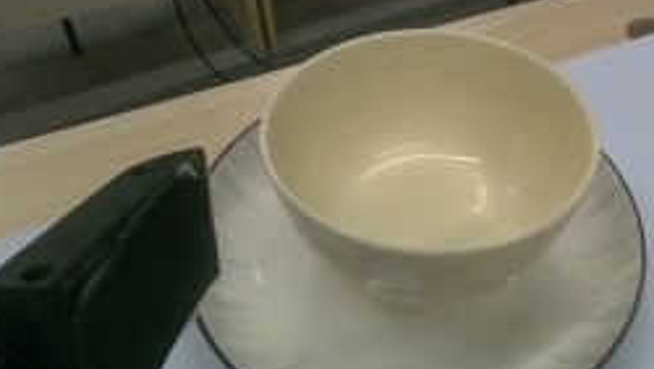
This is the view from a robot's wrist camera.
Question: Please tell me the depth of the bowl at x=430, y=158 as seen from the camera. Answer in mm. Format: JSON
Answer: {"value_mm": 276}

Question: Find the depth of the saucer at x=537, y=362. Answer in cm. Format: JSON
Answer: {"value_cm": 19.6}

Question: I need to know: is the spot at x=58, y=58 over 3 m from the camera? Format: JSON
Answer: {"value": false}

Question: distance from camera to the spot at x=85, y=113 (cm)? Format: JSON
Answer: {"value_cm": 134.9}

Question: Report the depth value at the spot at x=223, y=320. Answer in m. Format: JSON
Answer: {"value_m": 0.213}

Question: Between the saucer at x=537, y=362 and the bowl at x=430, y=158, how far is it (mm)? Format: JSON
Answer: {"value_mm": 113}

